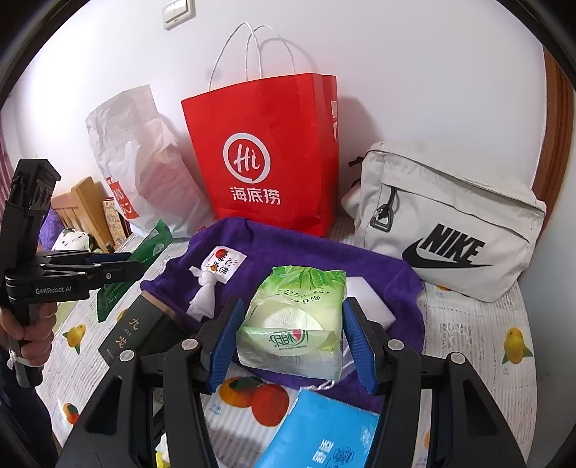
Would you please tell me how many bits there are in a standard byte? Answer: Eight bits
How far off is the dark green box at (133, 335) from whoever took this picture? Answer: 0.20 meters
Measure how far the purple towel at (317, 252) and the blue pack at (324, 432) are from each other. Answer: 0.26 meters
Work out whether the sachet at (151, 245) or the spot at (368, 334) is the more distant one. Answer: the sachet at (151, 245)
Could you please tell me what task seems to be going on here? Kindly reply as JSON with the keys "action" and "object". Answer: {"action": "holding up", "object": "light green and clear packet"}
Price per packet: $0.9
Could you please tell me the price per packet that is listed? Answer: $0.9 per packet
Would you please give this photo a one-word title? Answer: Gripping
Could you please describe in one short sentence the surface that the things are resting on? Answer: They are on a table covered with a white cloth printed with fruit and writing.
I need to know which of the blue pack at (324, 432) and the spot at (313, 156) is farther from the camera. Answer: the spot at (313, 156)
